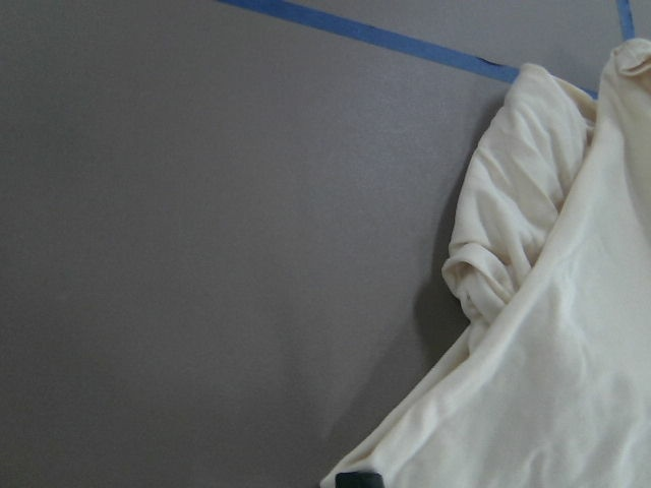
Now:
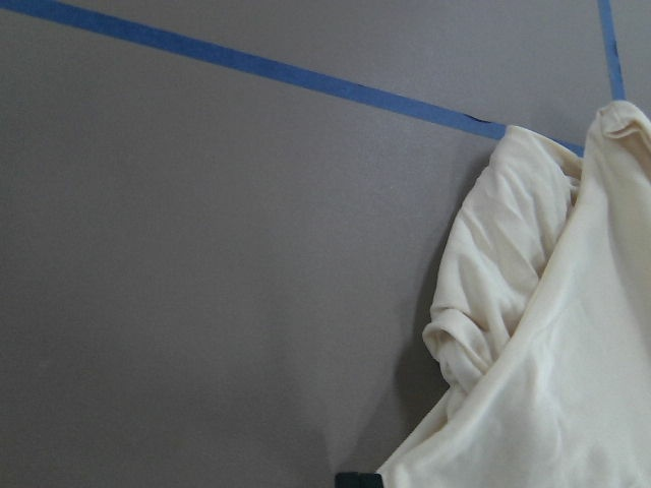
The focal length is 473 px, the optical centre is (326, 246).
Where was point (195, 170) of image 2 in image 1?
[209, 108]
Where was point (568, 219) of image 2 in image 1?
[584, 156]
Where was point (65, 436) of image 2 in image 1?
[89, 366]
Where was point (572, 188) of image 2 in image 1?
[587, 128]
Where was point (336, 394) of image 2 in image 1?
[358, 328]
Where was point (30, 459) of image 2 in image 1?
[54, 388]
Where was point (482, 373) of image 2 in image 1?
[505, 303]
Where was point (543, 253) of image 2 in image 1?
[561, 189]
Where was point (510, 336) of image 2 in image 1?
[531, 266]
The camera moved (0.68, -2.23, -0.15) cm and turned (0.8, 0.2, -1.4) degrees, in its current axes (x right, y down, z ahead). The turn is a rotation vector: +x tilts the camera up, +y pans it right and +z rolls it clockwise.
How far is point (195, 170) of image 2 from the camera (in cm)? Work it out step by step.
Match in image 1: (209, 108)
Lens distortion: small
Without the rotation = (209, 108) rotated by (-0.8, -0.2, 1.4) degrees = (211, 112)
Shift in y = 112 - 170 = -58 px
Pixels from centre = 112 - 246 = -134 px
Depth = (focal length × move down - pixels from centre × move ahead) / shift = (473 × (-2.23) - (-134) × (-0.15)) / (-58) = (-1054.79 - 20.1) / (-58) = -1074.89 / (-58) = 18.5 cm
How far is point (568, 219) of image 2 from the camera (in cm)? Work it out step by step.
Match in image 1: (584, 156)
Lens distortion: small
Without the rotation = (584, 156) rotated by (-0.8, -0.2, 1.4) degrees = (583, 169)
Shift in y = 169 - 219 = -50 px
Pixels from centre = 169 - 246 = -77 px
Depth = (focal length × move down - pixels from centre × move ahead) / shift = (473 × (-2.23) - (-77) × (-0.15)) / (-50) = (-1054.79 - 11.55) / (-50) = -1066.34 / (-50) = 21.3 cm
